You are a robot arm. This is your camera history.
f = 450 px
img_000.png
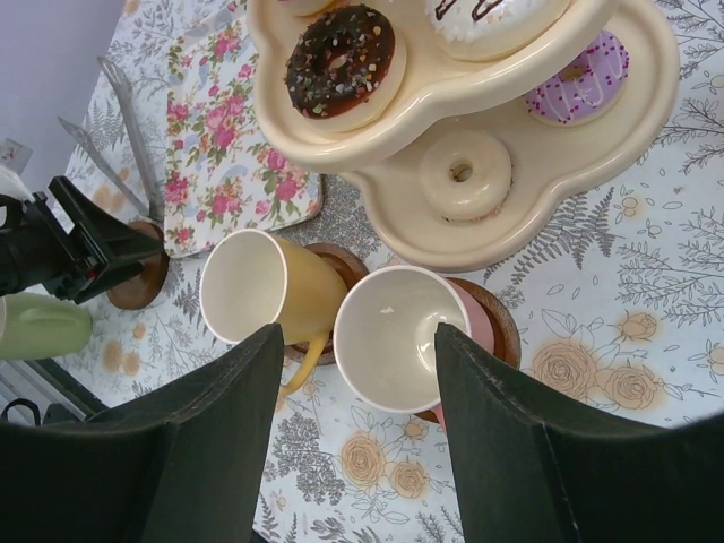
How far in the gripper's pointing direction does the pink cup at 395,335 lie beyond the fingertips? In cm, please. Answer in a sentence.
Projected onto the approach axis, the distance from the fingertips to the pink cup at 395,335 comes to 8.9 centimetres.
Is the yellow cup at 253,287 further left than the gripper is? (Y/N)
Y.
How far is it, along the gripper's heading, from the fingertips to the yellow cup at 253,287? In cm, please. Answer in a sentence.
The approach-axis offset between the TCP and the yellow cup at 253,287 is 13.5 centimetres.
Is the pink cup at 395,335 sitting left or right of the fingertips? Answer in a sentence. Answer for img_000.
For alignment with the pink cup at 395,335, the direction of travel is right.
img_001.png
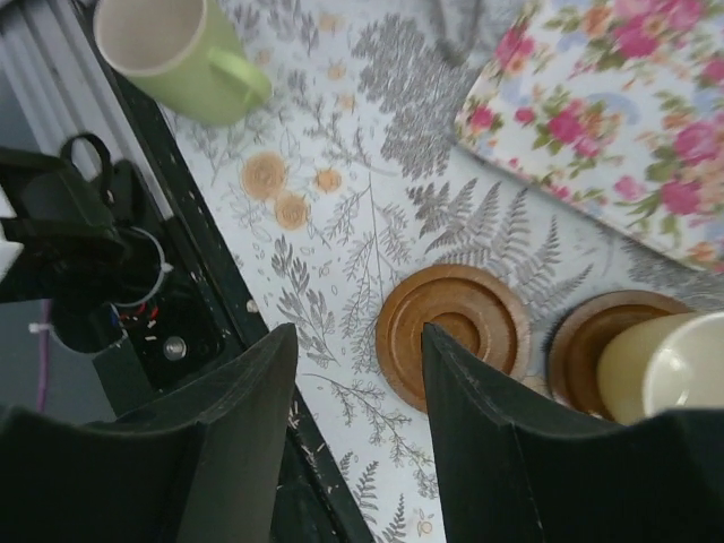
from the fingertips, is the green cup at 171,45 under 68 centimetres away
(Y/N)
Y.
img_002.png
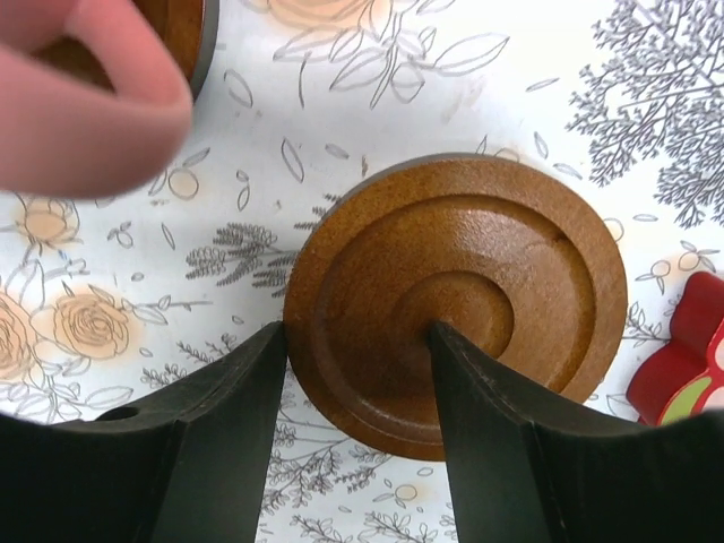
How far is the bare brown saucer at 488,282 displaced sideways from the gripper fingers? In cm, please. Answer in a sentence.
The lateral offset of the bare brown saucer at 488,282 from the gripper fingertips is 4.1 centimetres to the right.
